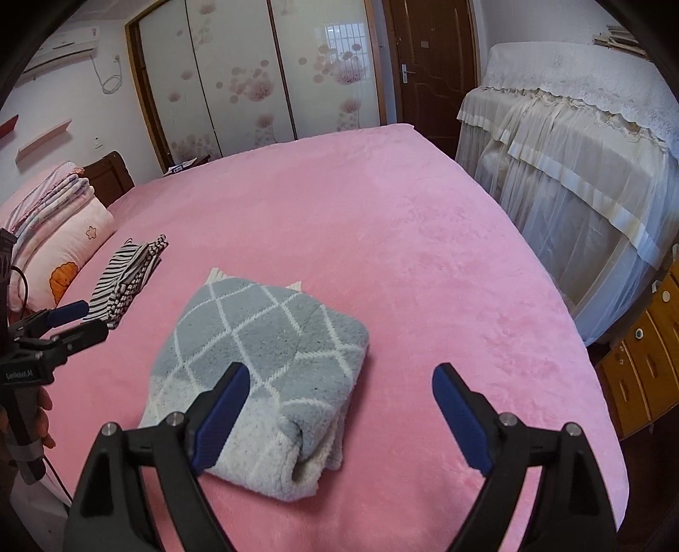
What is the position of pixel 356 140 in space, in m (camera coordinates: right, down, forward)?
(0.068, -0.690, 1.029)

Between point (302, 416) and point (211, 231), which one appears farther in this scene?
point (211, 231)

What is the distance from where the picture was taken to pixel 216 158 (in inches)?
76.38

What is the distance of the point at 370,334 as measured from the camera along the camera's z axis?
317 mm

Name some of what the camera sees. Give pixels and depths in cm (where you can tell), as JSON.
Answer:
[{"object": "sweater", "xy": [263, 340], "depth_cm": 27.1}, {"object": "pillows", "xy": [55, 251]}]

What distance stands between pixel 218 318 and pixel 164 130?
2.598 metres

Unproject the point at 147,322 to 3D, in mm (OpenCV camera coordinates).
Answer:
(-376, 55, 399)

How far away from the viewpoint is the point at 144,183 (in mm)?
1680

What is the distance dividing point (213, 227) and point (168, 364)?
46.6 centimetres

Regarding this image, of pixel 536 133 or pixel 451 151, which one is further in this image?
pixel 451 151

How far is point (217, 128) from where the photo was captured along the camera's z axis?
68.27 inches

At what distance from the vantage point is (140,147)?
152.6 cm

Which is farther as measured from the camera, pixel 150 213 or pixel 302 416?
pixel 150 213

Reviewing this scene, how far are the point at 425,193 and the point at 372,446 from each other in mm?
532

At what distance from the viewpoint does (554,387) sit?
21.2 centimetres

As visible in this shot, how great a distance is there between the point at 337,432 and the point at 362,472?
4.9 centimetres

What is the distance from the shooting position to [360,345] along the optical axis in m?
0.269

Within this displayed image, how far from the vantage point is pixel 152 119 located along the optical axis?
1531 mm
